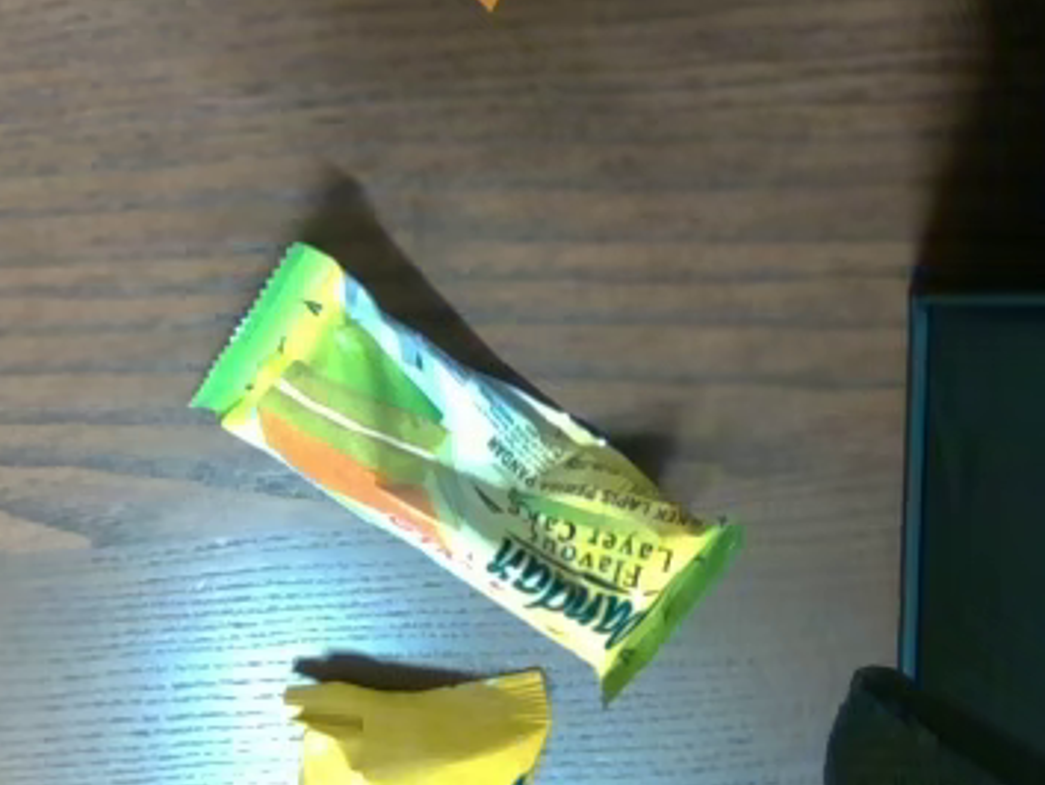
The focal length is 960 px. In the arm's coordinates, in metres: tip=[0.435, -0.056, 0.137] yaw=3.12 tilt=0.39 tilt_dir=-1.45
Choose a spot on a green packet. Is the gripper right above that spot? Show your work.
Green packet: pixel (444, 455)
Spot straight below the gripper: (408, 489)
Gap right in the image ≈ 0.008 m
Gap up in the image ≈ 0.007 m
Image right, in the arm's axes = (cos(yaw), sin(yaw)) = (cos(3.12), sin(3.12)) = (-1.000, 0.022)
Image up, in the arm's axes = (-sin(yaw), cos(yaw)) = (-0.022, -1.000)
Move = gap right * image right + gap up * image up = 0.008 * (-1.000, 0.022) + 0.007 * (-0.022, -1.000) = (-0.008, -0.007) m
Target = tip + move = (0.435, -0.056) + (-0.008, -0.007) = (0.427, -0.063) m
Length of the move = sqrt((-0.008)^2 + (-0.007)^2) = 0.011 m
Lined up (within 0.02 m)? 0.011 < 0.02, so yes
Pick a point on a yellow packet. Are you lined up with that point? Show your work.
Yellow packet: pixel (417, 756)
Spot straight below the gripper: (408, 489)
Gap right in the image ≈ 0.002 m
Gap up in the image ≈ -0.065 m
Image right, in the arm's axes = (cos(yaw), sin(yaw)) = (cos(3.12), sin(3.12)) = (-1.000, 0.022)
Image up, in the arm's axes = (-sin(yaw), cos(yaw)) = (-0.022, -1.000)
Move = gap right * image right + gap up * image up = 0.002 * (-1.000, 0.022) + (-0.065) * (-0.022, -1.000) = (-0.001, 0.065) m
Target = tip + move = (0.435, -0.056) + (-0.001, 0.065) = (0.434, 0.009) m
Length of the move = sqrt((-0.001)^2 + 0.065^2) = 0.065 m
Lined up (within 0.02 m)? 0.065 >= 0.02, so no
